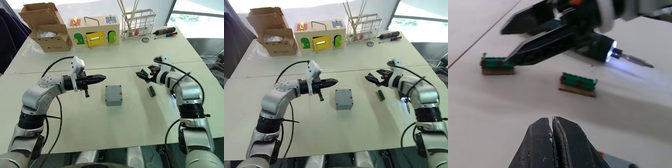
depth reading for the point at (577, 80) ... 32.8 centimeters.
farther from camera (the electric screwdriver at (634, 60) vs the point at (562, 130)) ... The electric screwdriver at (634, 60).
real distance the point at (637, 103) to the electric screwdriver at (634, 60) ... 10.6 centimeters.
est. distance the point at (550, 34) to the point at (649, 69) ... 22.6 centimeters.
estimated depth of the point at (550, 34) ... 26.8 centimeters.
